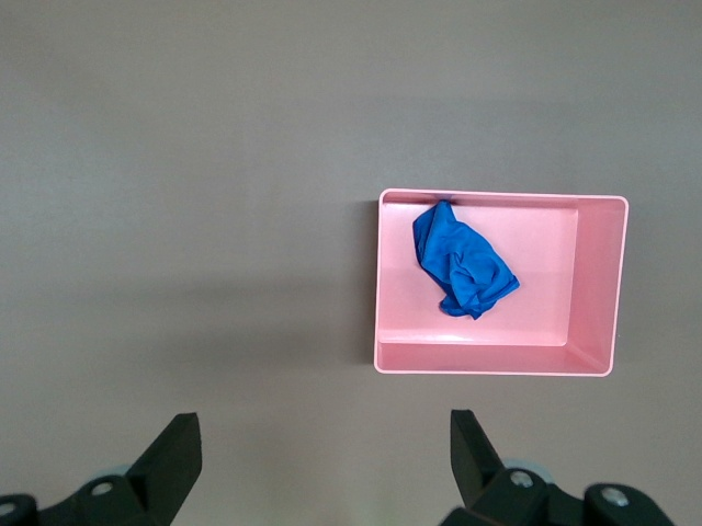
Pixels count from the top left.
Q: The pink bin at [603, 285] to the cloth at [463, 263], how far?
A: 19.7 cm
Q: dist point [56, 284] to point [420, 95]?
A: 61.9 cm
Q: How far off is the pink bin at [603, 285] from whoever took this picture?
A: 58.6 cm
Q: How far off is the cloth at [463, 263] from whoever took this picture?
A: 59.6 cm
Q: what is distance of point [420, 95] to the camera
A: 61.8 cm
